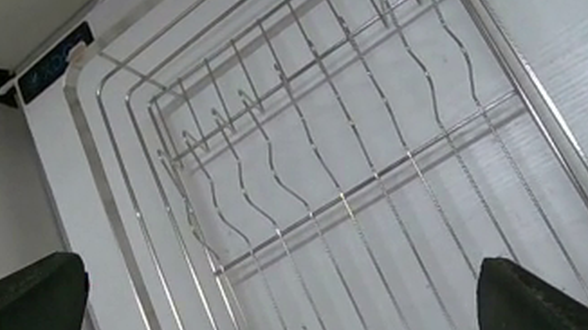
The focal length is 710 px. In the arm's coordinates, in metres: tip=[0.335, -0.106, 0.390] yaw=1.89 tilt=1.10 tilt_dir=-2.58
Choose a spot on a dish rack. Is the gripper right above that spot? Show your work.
Dish rack: pixel (350, 276)
Spot straight below the gripper: (540, 297)
Offset right in the image ≈ -0.142 m
Offset up in the image ≈ 0.017 m
Image right, in the arm's axes = (cos(yaw), sin(yaw)) = (cos(1.89), sin(1.89)) = (-0.314, 0.949)
Image up, in the arm's axes = (-sin(yaw), cos(yaw)) = (-0.949, -0.314)
Move = offset right · image right + offset up · image up = -0.142 · (-0.314, 0.949) + 0.017 · (-0.949, -0.314) = (0.028, -0.140) m
Target = tip + move = (0.335, -0.106) + (0.028, -0.140) = (0.363, -0.246) m
Length of the move = √(0.028² + (-0.140)²) = 0.143 m
Lined up (within 0.02 m)? 0.143 ≥ 0.02, so no
